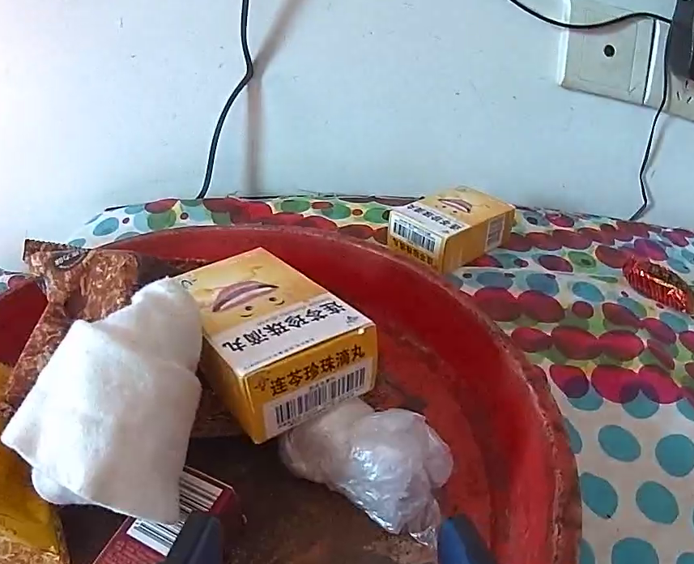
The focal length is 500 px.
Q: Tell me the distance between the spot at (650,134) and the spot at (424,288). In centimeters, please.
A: 31.2 centimetres
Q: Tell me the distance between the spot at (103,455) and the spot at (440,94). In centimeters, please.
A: 37.4 centimetres
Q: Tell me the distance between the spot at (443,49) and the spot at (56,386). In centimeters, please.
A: 36.9 centimetres
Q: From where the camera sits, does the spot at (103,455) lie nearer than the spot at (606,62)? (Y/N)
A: Y
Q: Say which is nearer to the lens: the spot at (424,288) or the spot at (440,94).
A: the spot at (424,288)
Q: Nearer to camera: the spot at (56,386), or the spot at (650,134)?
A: the spot at (56,386)
